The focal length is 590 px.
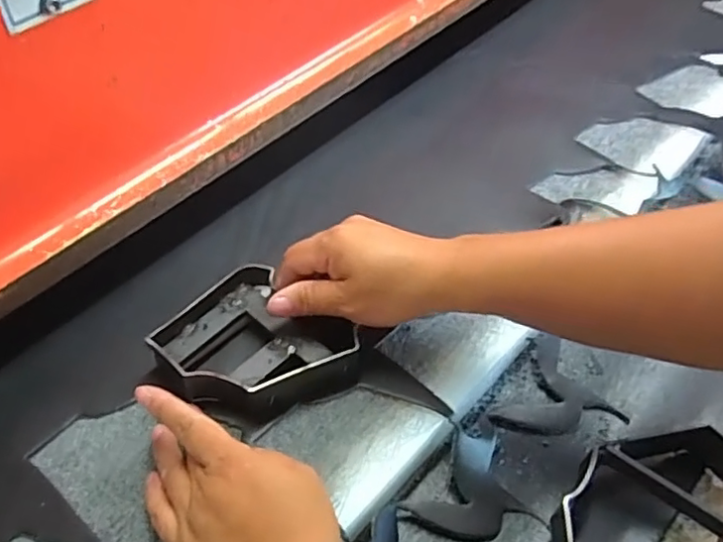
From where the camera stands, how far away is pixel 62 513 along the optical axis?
1.080 feet

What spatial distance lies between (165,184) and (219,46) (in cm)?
11.7

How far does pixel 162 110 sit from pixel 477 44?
43.3 cm

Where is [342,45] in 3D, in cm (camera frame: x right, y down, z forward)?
(-2.3, -19.8, 58.0)

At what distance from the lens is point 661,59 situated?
2.418 feet

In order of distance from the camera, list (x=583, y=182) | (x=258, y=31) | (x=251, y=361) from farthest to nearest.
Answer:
(x=583, y=182), (x=258, y=31), (x=251, y=361)

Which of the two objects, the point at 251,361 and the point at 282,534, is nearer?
the point at 282,534

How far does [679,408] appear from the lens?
443mm

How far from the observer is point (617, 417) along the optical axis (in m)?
0.44

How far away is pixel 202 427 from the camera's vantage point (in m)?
0.32

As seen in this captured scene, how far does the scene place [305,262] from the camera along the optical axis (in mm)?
403

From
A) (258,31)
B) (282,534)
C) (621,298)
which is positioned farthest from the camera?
(258,31)

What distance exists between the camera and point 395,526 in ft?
1.21

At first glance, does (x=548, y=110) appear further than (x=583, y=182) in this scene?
Yes

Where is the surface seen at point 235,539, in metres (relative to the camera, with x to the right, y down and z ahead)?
(-0.066, 0.139, 0.284)

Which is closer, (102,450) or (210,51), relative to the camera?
(102,450)

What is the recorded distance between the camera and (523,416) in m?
0.44

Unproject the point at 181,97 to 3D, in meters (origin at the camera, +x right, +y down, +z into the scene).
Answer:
(-0.141, -0.129, 0.468)

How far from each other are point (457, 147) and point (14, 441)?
1.539 ft

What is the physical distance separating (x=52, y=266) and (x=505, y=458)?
34.6 cm

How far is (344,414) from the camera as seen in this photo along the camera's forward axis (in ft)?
1.30

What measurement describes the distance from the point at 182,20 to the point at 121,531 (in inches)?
14.06

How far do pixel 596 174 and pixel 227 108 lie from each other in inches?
13.19
